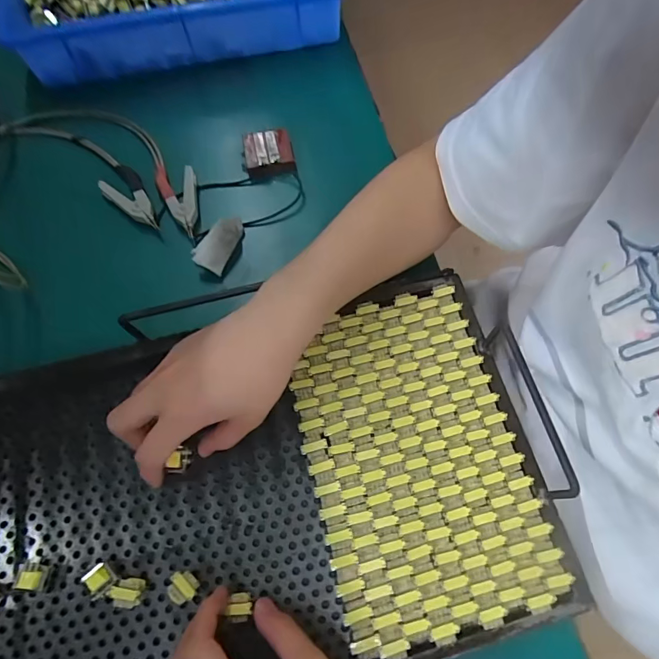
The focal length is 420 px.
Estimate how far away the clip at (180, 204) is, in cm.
40.7
